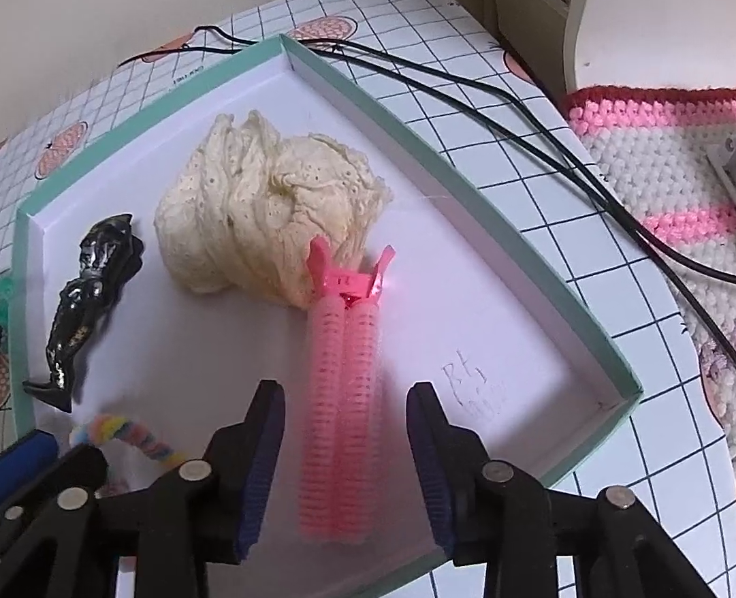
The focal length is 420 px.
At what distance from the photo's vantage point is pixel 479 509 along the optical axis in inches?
2.82

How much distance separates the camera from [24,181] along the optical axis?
0.967ft

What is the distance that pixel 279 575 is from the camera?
0.426 feet

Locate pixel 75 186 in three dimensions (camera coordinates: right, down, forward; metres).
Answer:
(-0.208, -0.079, 0.239)

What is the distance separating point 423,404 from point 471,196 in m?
0.092

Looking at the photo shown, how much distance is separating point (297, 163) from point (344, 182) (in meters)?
0.021

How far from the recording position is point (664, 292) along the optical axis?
0.504ft

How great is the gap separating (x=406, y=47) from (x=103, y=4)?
355 millimetres

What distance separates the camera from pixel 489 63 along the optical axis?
0.238 meters

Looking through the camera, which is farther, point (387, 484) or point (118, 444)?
point (118, 444)

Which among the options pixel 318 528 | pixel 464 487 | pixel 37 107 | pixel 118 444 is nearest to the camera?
pixel 464 487

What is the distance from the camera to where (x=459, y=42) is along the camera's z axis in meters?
0.254

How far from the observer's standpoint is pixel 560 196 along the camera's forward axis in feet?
0.604

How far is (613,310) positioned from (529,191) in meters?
0.071

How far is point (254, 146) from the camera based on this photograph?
0.160 metres

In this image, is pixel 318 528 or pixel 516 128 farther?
pixel 516 128

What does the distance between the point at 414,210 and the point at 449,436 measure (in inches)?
4.91

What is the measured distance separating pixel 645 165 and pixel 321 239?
0.187m

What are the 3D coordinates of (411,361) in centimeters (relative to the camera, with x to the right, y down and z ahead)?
(1.7, 2.4, 16.0)

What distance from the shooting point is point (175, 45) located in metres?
0.343

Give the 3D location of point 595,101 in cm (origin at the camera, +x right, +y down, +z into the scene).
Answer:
(13.6, -11.4, 20.0)

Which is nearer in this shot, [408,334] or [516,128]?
[408,334]

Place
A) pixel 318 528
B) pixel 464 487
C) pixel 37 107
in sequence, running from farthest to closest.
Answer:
pixel 37 107 > pixel 318 528 > pixel 464 487
